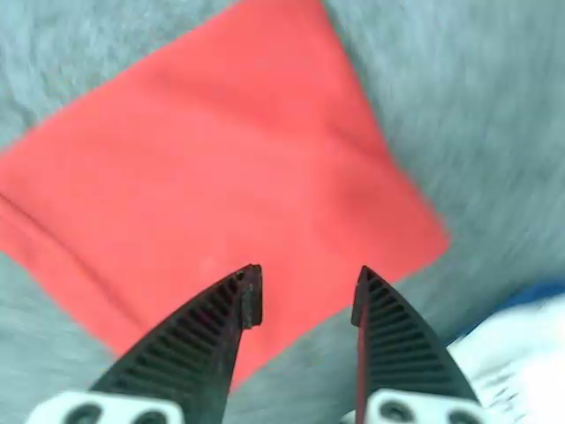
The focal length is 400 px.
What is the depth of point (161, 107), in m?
0.19
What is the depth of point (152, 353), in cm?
8.9
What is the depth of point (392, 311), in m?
0.11
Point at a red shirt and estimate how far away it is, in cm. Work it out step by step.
Pixel: (213, 177)
Edge pixels: (59, 302), (371, 111)
Span in pixels = √((371 - 59)² + (302 - 111)²) = 366 px
True span ≈ 19.0 cm
Depth = focal length · true span / span in pixels = 400 · 19.0 / 366 = 20.8 cm
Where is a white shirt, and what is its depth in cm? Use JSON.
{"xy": [521, 354], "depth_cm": 19.5}
